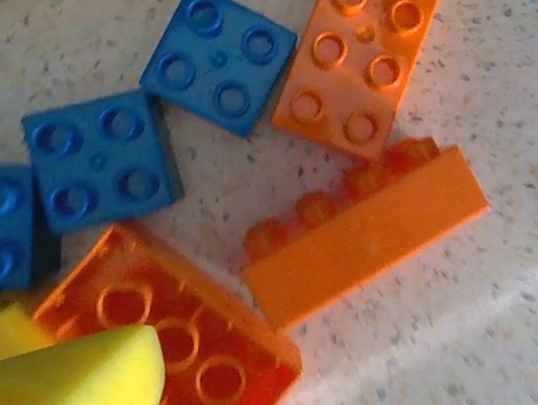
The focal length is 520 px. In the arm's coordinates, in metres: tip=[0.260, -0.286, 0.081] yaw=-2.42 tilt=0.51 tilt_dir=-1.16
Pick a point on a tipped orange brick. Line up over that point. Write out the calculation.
Tipped orange brick: pixel (364, 231)
Where the gripper would land: (326, 302)
Error right in the image ≈ 0.010 m
Error up in the image ≈ 0.018 m
Image right, in the arm's axes = (cos(yaw), sin(yaw)) = (cos(-2.42), sin(-2.42)) = (-0.751, -0.661)
Image up, in the arm's axes = (-sin(yaw), cos(yaw)) = (0.661, -0.751)
Move = error right × image right + error up × image up = 0.010 × (-0.751, -0.661) + 0.018 × (0.661, -0.751) = (0.004, -0.020) m
New position = tip + move = (0.260, -0.286) + (0.004, -0.020) = (0.264, -0.306) m
Length of the move = √(0.004² + (-0.020)²) = 0.02040 m
Lined up before moving (within 0.02 m)? 0.02040 ≥ 0.02, so no
